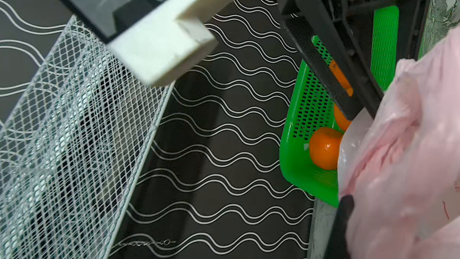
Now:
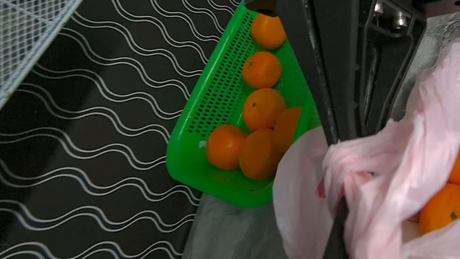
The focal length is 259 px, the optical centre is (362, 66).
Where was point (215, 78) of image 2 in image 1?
[307, 85]
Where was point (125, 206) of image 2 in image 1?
[258, 203]
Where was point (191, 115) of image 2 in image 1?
[292, 122]
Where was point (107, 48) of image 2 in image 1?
[223, 75]
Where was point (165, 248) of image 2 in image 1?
[293, 238]
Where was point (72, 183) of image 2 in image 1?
[219, 186]
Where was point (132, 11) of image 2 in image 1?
[235, 40]
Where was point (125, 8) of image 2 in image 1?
[230, 39]
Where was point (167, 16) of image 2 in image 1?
[261, 38]
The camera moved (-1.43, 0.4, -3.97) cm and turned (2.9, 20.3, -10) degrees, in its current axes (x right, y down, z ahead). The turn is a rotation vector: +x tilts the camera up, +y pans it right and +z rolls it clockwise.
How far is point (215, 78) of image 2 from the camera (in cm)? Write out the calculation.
Match in image 1: (307, 85)
Lens distortion: small
With the camera's turn undone = (307, 85) rotated by (-2.9, -20.3, 10) degrees = (194, 82)
Parallax in x = 194 − 215 = -21 px
Pixels from centre = 194 − 362 = -168 px
Depth = (focal length × move right − pixels from centre × move ahead) ÷ parallax = (259 × (-1.43) − (-168) × (-3.97)) ÷ (-21) = (-370.37 − 666.96) ÷ (-21) = -1037.33 ÷ (-21) = 49.4 cm
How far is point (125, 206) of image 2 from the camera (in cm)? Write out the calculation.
Match in image 1: (258, 203)
Lens distortion: small, but non-square pixels can throw off triangulation
Estimated depth ≈ 40.7 cm
